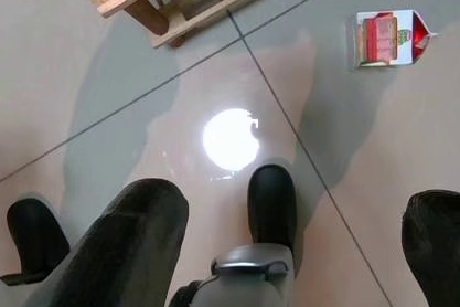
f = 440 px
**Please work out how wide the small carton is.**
about 7.0 cm

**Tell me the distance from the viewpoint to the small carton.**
about 56.5 cm

